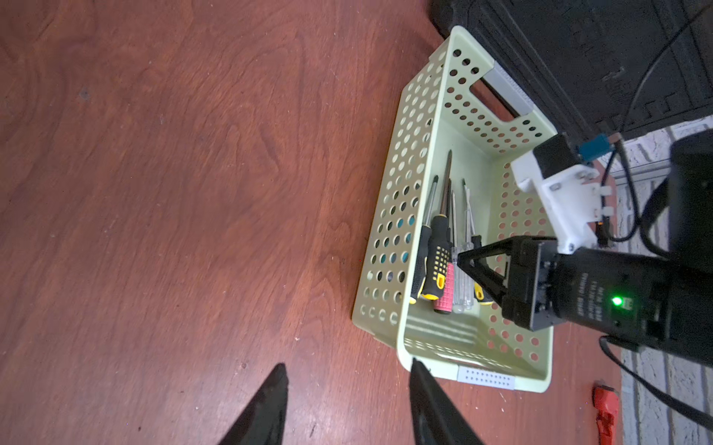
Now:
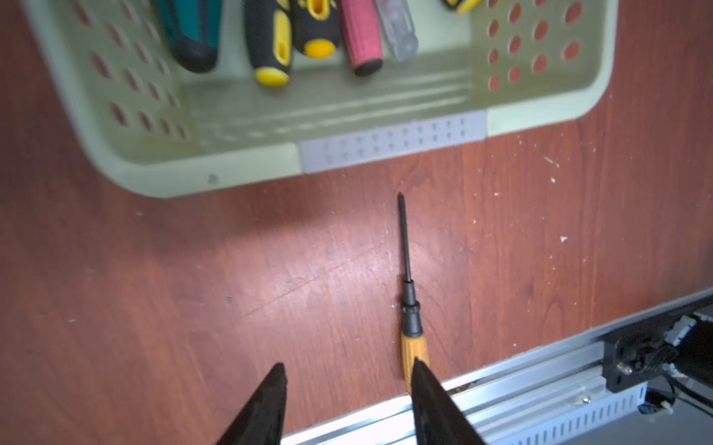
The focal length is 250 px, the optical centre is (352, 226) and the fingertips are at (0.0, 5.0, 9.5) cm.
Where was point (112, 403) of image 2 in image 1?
out of view
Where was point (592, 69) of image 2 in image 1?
[544, 372]
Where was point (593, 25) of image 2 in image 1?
[544, 353]
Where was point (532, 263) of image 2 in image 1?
out of view
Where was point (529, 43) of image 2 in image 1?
[513, 339]
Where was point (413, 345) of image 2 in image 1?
out of view
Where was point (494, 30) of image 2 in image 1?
[494, 320]
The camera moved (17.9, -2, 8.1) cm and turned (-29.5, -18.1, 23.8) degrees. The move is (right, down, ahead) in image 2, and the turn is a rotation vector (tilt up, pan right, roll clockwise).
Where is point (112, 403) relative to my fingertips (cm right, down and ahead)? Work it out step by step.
In image 1: out of view, so can't triangulate
Estimated depth ≈ 18.2 cm
Right of the camera ≈ -17.6 cm
Down from the camera ≈ 12.1 cm
From the fingertips = (right, down, depth) - fingertips = (-17.6, 12.1, 18.2) - (0.0, 5.0, 9.5) = (-17.6, 7.1, 8.7) cm
Would closing now pinch that exact spot? no
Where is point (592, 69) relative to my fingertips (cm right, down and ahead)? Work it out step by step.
In image 1: (544, 372)
Lens distortion: small
With the camera's turn undone = (544, 372) rotated by (29.5, 18.1, -23.8) degrees = (719, 127)
Shift in x = 719 - 592 = 127 px
Pixels from centre = 719 - 352 = 367 px
Depth = (focal length * move right - pixels from centre * move ahead) / shift = (250 * 17.9 - 367 * 8.1) / 127 = (4475 - 2972.7) / 127 = 1502.3 / 127 = 11.8 cm
Right of the camera ≈ 11.4 cm
Down from the camera ≈ -6.9 cm
From the fingertips = (right, down, depth) - fingertips = (11.4, -6.9, 11.8) - (0.0, 5.0, 9.5) = (11.4, -11.9, 2.3) cm
Would closing now pinch that exact spot? no
